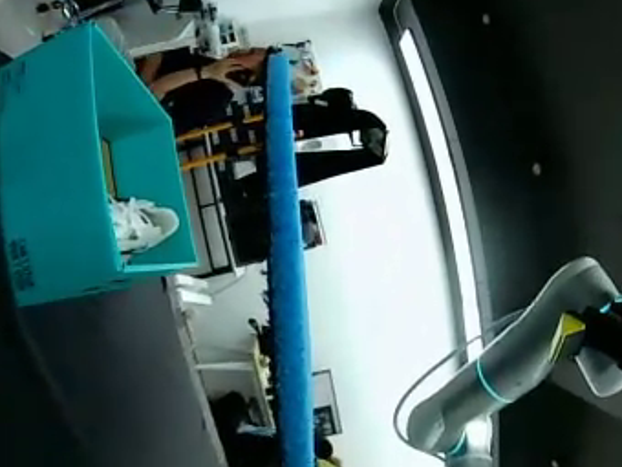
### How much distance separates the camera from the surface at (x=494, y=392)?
Depth: 52.8 cm.

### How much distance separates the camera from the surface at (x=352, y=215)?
Depth: 332.2 cm.

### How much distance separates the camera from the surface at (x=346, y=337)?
Depth: 323.9 cm.

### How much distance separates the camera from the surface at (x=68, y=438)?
Depth: 32.8 cm.

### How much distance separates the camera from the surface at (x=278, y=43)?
Depth: 339.3 cm.

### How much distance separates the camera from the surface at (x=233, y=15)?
Depth: 312.2 cm.

